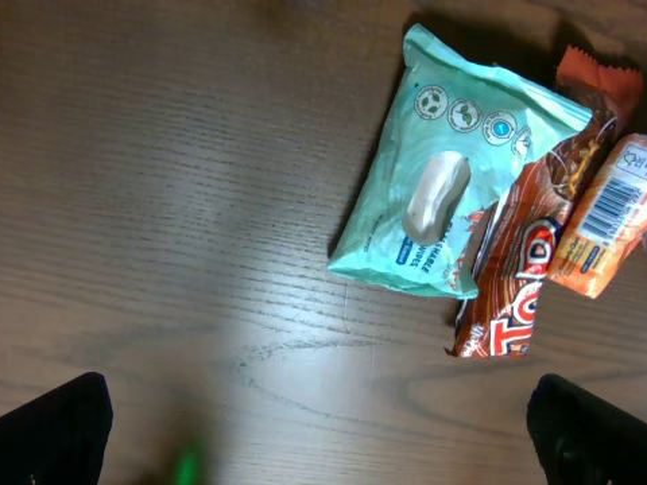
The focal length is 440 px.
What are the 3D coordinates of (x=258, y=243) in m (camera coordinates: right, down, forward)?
(-0.037, 0.000, 0.244)

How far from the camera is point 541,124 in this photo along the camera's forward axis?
18.1 centimetres

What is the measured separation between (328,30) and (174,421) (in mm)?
273

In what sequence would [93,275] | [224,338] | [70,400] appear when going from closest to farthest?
1. [70,400]
2. [93,275]
3. [224,338]

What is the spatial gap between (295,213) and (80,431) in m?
0.165

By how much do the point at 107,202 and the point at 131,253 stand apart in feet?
0.105

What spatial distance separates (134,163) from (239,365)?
0.473 ft

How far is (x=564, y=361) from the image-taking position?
29.7cm

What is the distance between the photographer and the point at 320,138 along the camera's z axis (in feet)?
0.714

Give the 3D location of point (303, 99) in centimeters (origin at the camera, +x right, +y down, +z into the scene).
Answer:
(-0.9, -6.8, 20.8)

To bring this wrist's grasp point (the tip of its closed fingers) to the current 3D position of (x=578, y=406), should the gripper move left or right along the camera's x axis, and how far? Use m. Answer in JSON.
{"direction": "right", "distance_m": 0.048}

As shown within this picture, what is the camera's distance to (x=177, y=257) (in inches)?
9.71

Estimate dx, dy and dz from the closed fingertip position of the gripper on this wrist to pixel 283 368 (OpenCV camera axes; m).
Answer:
(-0.024, 0.049, 0.194)

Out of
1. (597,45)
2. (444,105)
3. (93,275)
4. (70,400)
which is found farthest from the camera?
(93,275)

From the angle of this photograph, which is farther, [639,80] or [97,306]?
[97,306]

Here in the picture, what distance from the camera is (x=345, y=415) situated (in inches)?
12.33

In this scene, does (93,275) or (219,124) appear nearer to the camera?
(219,124)

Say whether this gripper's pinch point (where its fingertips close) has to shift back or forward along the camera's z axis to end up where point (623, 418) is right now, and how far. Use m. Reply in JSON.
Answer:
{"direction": "back", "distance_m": 0.024}

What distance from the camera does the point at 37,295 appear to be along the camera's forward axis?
0.255 meters

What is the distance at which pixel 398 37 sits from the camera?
198 millimetres

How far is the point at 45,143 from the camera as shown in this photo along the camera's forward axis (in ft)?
0.699

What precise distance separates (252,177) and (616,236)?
0.590ft

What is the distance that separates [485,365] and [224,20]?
0.259 meters

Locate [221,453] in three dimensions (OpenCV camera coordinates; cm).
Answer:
(-7.7, 16.0, 32.8)

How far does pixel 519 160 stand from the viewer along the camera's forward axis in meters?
0.186

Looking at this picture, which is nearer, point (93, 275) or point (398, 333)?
point (93, 275)

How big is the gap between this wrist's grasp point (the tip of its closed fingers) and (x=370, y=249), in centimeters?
12.8
